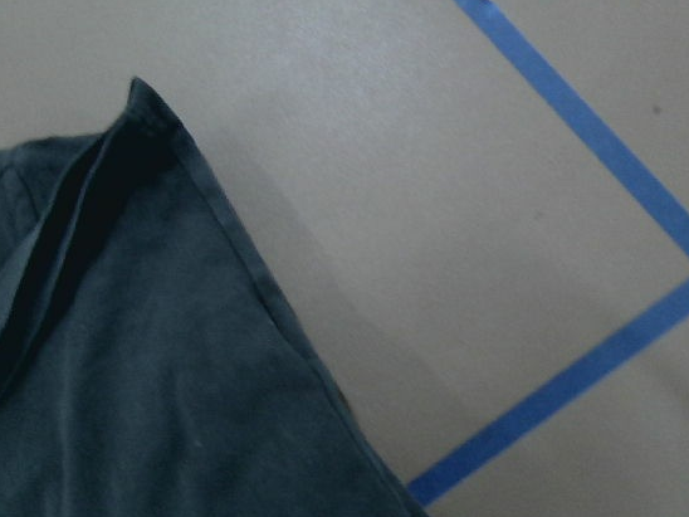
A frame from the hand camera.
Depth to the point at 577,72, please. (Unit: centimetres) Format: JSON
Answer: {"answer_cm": 21.4}
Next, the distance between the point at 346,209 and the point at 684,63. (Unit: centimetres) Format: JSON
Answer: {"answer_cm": 13.0}
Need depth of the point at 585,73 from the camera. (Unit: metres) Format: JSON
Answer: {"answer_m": 0.213}
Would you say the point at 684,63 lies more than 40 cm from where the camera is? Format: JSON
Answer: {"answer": false}
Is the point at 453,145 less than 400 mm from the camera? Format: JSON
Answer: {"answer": true}
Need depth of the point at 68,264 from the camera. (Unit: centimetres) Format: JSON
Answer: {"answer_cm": 22.3}
